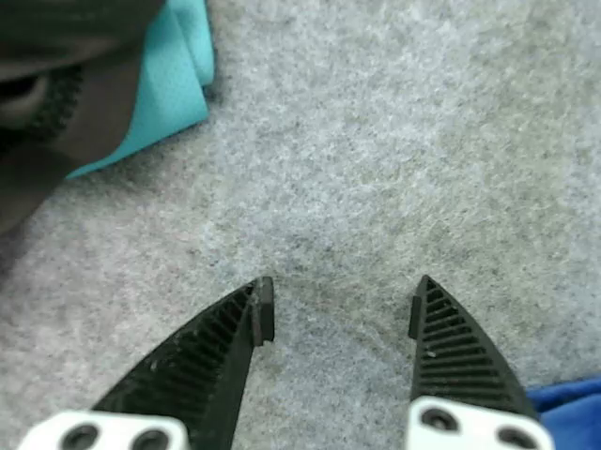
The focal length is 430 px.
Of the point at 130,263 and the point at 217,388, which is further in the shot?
the point at 130,263

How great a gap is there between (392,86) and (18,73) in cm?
9.0

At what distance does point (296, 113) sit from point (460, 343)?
73 millimetres

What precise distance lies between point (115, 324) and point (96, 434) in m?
0.060

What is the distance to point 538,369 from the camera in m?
0.142

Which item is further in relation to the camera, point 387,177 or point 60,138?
point 387,177

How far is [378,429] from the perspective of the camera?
0.141m

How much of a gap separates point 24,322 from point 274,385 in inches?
3.03

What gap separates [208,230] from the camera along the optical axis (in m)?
0.125

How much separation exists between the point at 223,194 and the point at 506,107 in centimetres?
8.6

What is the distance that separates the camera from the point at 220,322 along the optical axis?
10.6 cm

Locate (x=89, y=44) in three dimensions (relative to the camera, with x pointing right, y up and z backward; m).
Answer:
(-0.039, 0.034, -0.084)

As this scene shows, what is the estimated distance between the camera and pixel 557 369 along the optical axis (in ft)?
0.469

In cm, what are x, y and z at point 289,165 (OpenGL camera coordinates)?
(0.0, 1.6, -12.3)

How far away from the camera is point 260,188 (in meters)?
0.124

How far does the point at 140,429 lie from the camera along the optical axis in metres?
0.070

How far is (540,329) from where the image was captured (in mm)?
139

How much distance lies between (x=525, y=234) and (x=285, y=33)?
0.094 m

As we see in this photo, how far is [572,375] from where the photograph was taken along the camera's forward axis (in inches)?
5.66

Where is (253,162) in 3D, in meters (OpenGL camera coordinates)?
(-0.011, 0.017, -0.122)
